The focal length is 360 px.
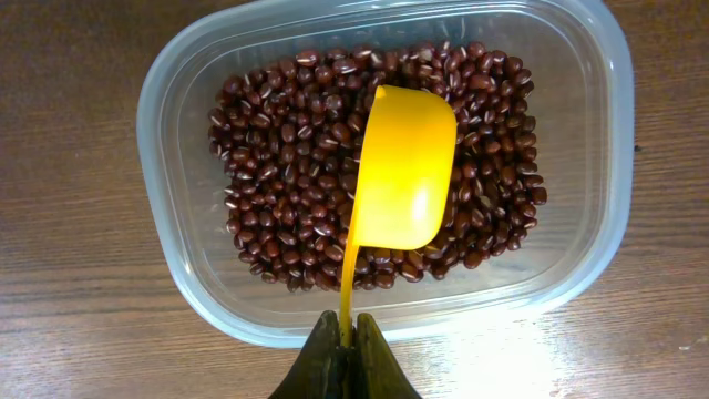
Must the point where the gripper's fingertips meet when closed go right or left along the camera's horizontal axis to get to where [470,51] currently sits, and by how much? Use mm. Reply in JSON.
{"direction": "right", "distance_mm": 49}

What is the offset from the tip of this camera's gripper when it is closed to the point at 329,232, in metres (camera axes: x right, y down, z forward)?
(-0.009, -0.021, 0.055)

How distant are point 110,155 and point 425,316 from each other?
194 mm

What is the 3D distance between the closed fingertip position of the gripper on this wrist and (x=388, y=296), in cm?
11.4

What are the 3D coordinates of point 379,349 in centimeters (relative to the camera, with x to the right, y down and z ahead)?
(0.6, 3.0, 7.1)

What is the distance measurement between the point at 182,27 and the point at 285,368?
19.6cm

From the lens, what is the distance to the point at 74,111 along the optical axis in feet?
0.604

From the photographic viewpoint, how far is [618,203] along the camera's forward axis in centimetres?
12.1

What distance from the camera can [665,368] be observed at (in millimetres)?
220

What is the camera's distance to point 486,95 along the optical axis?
0.150m

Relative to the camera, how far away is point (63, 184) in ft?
0.627

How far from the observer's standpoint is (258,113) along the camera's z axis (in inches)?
5.65

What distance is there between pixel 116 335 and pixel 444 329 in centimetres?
19.2

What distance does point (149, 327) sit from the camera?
20.9 centimetres

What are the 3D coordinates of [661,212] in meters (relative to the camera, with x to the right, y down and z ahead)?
(0.174, 0.007, 0.199)

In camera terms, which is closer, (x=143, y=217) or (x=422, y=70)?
(x=422, y=70)

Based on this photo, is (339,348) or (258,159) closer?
(339,348)

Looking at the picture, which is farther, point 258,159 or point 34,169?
point 34,169

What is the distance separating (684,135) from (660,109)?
0.020 m

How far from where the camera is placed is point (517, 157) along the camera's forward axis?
6.20 inches

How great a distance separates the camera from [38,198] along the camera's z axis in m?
0.192

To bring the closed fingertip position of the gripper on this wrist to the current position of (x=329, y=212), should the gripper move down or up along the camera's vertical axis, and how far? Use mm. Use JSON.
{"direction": "up", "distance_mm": 29}

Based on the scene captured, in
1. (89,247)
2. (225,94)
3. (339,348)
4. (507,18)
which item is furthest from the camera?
(89,247)

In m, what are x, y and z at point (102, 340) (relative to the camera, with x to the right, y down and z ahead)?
(-0.147, 0.084, 0.210)

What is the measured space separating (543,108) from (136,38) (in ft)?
0.689

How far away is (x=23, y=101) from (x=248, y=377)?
0.193 m

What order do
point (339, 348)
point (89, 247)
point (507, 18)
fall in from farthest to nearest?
point (89, 247), point (507, 18), point (339, 348)
